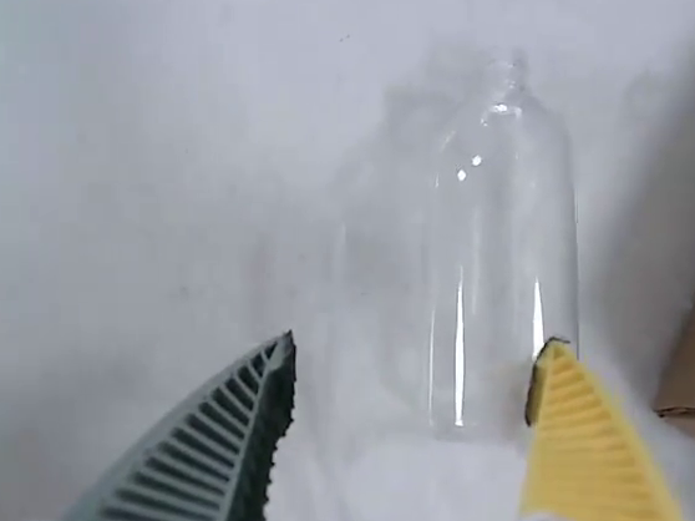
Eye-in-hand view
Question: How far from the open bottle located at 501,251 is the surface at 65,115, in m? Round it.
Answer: I'd say 0.14 m.

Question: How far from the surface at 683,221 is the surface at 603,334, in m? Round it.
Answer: I'd say 0.05 m.

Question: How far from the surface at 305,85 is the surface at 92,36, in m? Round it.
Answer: I'd say 0.07 m.

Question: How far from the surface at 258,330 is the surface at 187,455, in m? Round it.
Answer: I'd say 0.08 m.

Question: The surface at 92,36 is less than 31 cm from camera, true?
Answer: Yep.

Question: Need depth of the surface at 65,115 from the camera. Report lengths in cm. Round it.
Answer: 18 cm.

